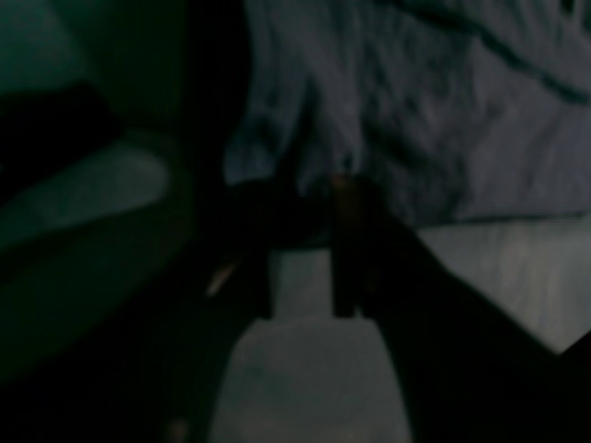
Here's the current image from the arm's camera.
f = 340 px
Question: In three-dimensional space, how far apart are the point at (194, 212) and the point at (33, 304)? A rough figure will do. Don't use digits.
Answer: Four centimetres.

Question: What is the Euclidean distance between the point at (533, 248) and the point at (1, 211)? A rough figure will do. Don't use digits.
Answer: Twenty-eight centimetres.

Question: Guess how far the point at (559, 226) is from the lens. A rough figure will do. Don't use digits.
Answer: Twenty-four centimetres.

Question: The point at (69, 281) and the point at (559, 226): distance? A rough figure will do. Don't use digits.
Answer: Thirty centimetres.

